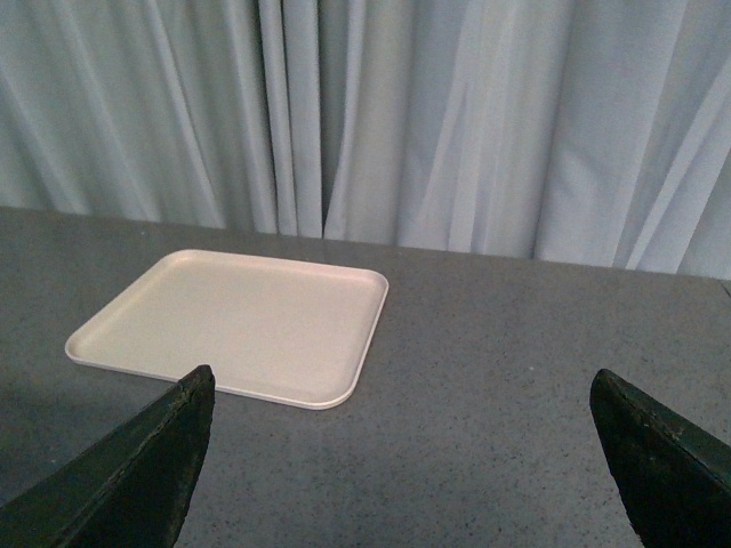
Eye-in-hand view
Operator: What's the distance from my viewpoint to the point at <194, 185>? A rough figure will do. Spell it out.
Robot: sixty-seven centimetres
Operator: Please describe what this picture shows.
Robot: The picture shows a shallow, pale, rounded rectangular tray on a dark surface in front of pale curtains, with two black gripper fingers at the lower edges.
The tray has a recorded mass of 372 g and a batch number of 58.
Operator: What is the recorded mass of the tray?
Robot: The recorded mass of the tray is 372 g.
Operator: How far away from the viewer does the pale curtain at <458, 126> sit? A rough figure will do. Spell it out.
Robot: fifty-two centimetres
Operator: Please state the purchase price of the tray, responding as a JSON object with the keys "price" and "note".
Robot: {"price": null, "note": "The price of the tray cannot be determined from the photo."}
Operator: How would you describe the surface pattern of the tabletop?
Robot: The tabletop has a fine, speckled pattern.
